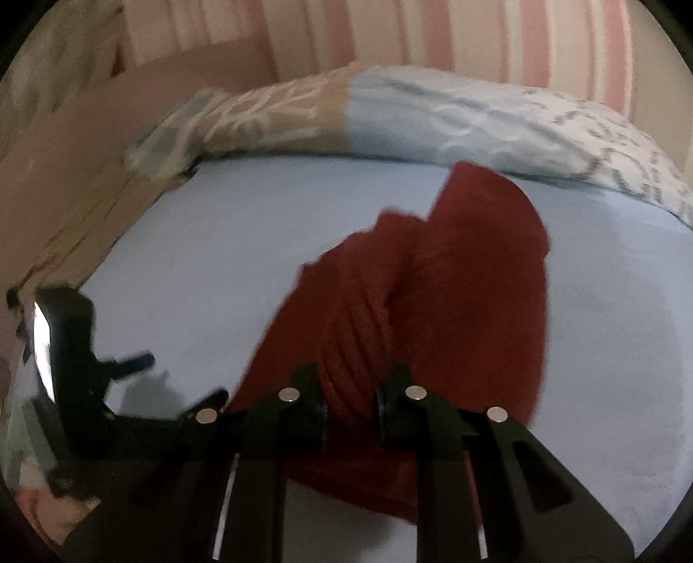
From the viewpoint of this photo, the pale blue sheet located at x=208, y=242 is 43.2cm away.
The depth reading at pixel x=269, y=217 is 45.1cm.
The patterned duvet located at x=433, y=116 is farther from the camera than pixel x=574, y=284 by 20.3cm.
